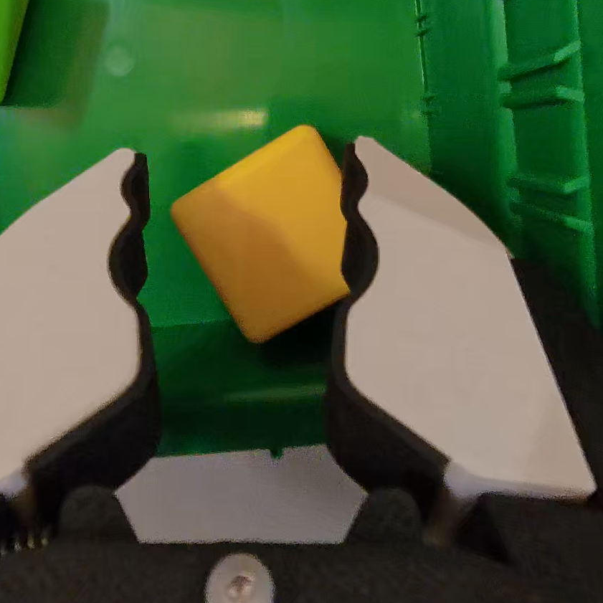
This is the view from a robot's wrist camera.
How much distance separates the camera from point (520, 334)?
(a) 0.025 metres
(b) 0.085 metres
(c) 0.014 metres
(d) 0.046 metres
b

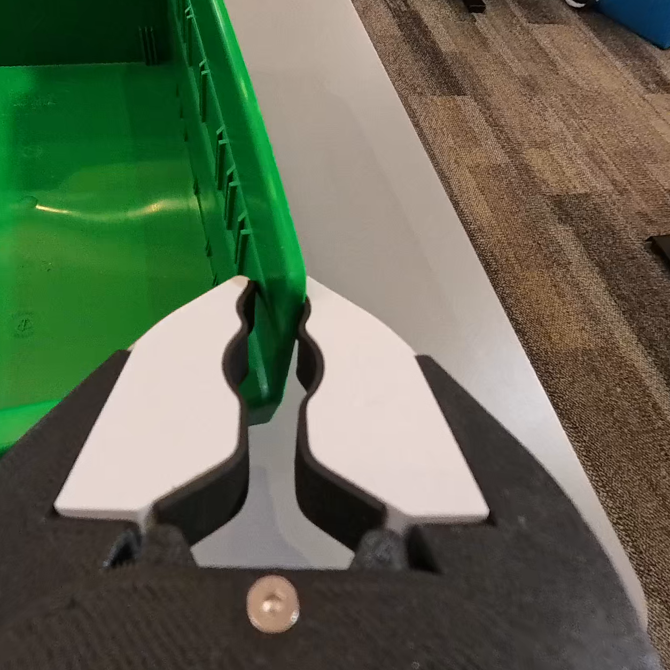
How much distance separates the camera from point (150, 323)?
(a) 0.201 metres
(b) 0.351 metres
a

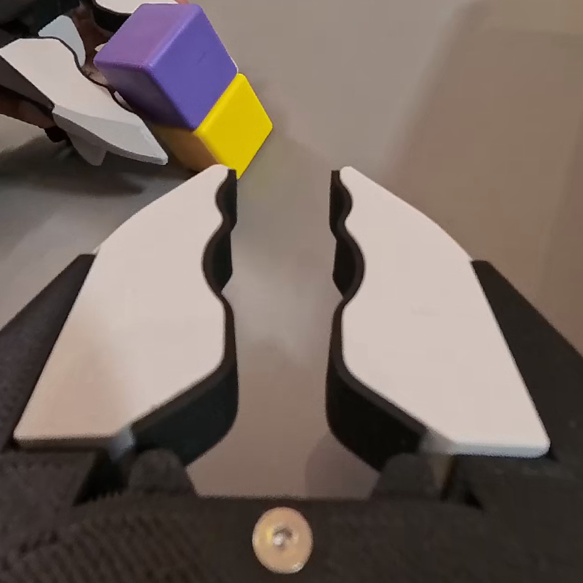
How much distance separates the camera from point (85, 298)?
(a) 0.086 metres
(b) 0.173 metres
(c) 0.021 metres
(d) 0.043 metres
a

